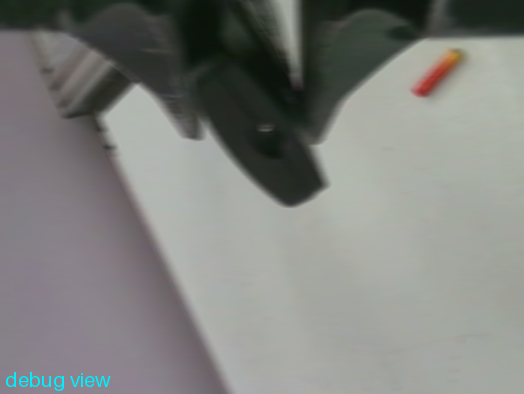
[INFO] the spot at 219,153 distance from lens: 58.3 centimeters
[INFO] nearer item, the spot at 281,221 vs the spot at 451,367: The spot at 451,367
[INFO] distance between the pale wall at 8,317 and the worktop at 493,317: 54.4 centimeters
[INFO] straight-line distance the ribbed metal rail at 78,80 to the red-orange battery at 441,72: 51.1 centimeters
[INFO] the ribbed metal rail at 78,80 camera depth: 70.3 centimeters
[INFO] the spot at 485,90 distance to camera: 38.6 centimeters
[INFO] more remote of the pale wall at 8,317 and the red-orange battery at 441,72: The pale wall
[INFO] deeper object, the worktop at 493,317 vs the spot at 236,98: The worktop at 493,317
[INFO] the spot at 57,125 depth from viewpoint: 73.3 centimeters
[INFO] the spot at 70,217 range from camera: 70.2 centimeters
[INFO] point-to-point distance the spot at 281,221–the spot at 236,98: 45.7 centimeters
